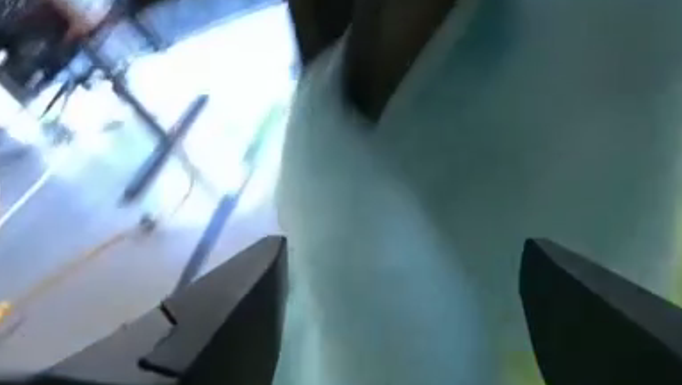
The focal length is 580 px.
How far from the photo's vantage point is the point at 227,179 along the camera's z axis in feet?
7.630

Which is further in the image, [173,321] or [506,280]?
[506,280]

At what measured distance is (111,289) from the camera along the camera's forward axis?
2.150m

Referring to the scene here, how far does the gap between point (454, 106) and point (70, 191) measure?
317.2 centimetres

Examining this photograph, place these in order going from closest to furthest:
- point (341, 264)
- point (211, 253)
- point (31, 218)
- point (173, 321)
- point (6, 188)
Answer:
1. point (173, 321)
2. point (341, 264)
3. point (211, 253)
4. point (31, 218)
5. point (6, 188)

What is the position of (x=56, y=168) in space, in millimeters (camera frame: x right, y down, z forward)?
(-1621, -140, 3316)

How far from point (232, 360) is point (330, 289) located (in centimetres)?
6.0

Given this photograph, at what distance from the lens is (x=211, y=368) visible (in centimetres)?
6.7

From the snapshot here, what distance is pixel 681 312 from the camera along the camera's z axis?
0.073 m

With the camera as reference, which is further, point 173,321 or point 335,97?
point 335,97

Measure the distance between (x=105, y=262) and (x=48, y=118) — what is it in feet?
6.644

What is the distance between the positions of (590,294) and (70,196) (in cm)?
318.9

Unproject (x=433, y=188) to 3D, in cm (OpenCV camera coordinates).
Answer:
(2.3, -0.1, 14.4)

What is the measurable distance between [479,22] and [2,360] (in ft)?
8.099

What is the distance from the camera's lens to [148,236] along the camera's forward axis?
2304mm

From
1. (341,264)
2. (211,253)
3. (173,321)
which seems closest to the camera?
(173,321)

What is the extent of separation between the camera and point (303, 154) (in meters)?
0.137

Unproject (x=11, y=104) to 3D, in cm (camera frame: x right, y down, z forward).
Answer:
(-223.5, -60.1, 393.1)

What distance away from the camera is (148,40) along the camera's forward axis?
3.660 meters

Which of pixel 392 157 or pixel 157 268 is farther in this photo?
pixel 157 268

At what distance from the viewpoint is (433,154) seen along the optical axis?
143 mm

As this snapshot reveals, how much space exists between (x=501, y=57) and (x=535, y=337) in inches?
2.83

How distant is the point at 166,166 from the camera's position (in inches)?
105.31
